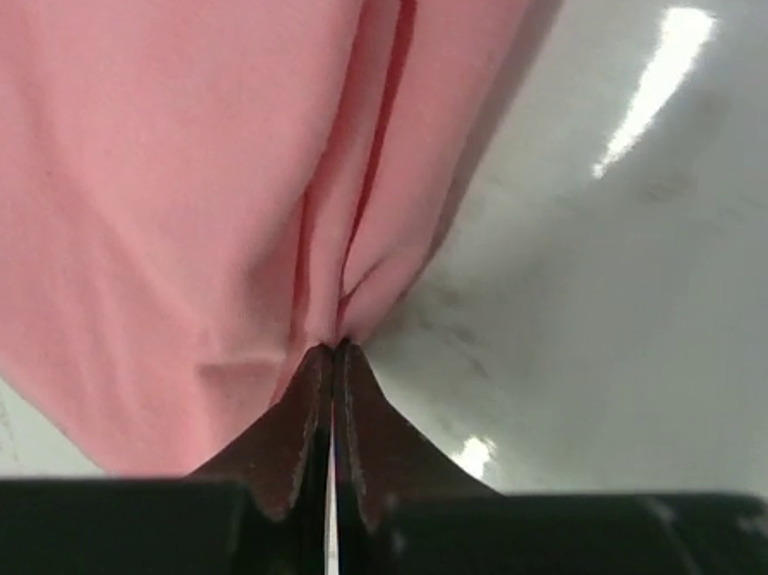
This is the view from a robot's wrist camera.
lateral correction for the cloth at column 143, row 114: left
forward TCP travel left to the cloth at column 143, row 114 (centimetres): 5.1
